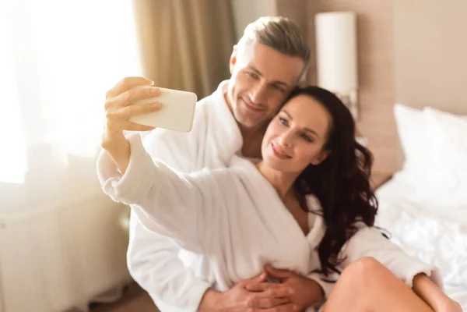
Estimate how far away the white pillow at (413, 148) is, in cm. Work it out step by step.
Opposite edges: (405, 106), (411, 182)
Actual size ≈ 37.4 cm
Size in the image = √((411 − 405)² + (182 − 106)²) = 76 px
Focal length ≈ 540 px
Distance from the camera = focal length × actual size / size in the image = 540 × 37.4 / 76 = 265.7 cm
